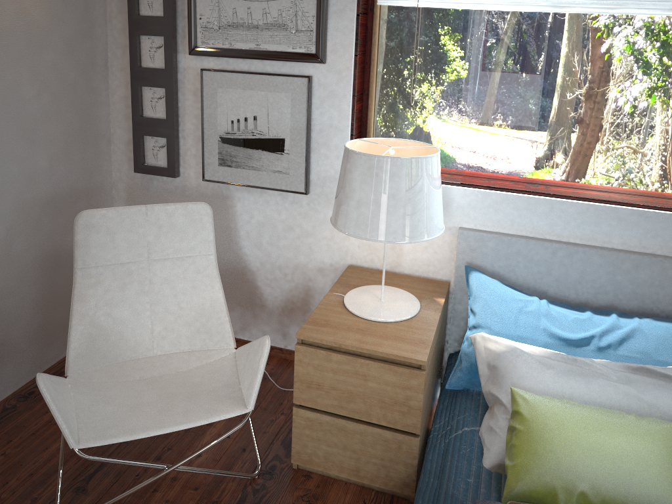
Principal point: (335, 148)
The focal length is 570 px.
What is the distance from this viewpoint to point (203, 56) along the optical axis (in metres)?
2.49

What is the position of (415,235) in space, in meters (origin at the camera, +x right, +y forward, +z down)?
(0.26, 1.86, 0.28)

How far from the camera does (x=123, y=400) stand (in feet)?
6.04

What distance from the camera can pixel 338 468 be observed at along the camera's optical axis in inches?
74.8

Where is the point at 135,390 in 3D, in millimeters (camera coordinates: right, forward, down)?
(-671, 1916, 812)

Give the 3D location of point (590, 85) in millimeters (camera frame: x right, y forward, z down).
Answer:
(965, 2173, -237)

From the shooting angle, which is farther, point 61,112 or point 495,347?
point 61,112

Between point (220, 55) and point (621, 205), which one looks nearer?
point (621, 205)

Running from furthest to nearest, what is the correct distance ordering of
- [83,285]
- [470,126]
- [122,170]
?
1. [122,170]
2. [470,126]
3. [83,285]

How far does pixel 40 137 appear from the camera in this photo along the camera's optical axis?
2312mm

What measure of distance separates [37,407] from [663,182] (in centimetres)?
255

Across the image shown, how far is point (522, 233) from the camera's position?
221 cm

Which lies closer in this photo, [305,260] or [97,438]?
[97,438]

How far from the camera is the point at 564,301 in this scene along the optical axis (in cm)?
217

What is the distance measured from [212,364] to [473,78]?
4.83ft

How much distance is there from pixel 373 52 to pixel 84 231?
1319 mm

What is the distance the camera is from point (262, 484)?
1.90m

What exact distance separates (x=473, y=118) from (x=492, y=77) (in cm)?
18

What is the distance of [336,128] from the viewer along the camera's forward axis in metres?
2.37

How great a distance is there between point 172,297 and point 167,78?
3.09ft

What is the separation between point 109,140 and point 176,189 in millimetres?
405

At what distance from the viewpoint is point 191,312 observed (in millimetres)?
2188

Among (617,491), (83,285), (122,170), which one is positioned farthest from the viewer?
(122,170)
